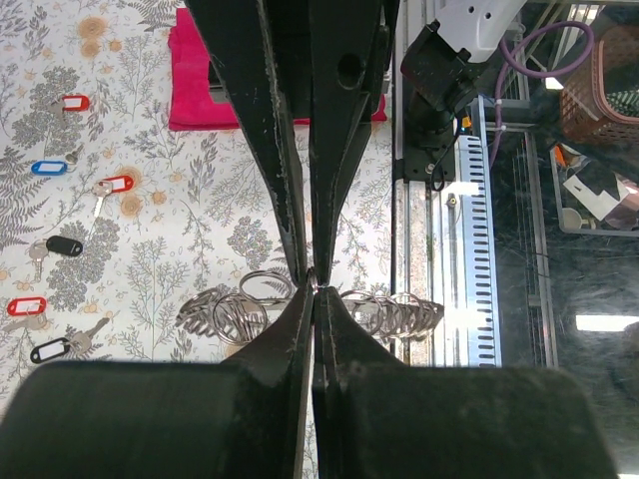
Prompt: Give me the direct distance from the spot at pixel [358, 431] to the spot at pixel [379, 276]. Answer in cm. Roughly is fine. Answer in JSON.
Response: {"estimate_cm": 47}

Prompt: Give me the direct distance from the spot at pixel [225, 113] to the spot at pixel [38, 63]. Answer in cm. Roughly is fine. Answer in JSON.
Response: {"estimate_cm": 32}

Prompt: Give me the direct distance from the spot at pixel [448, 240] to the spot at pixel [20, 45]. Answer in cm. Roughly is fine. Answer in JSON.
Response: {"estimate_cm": 72}

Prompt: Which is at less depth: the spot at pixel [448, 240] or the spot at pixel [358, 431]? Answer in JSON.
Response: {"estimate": "spot at pixel [358, 431]"}

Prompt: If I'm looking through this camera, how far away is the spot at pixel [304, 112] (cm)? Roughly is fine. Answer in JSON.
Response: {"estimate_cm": 14}

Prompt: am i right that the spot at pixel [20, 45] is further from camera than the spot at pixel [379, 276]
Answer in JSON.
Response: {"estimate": true}

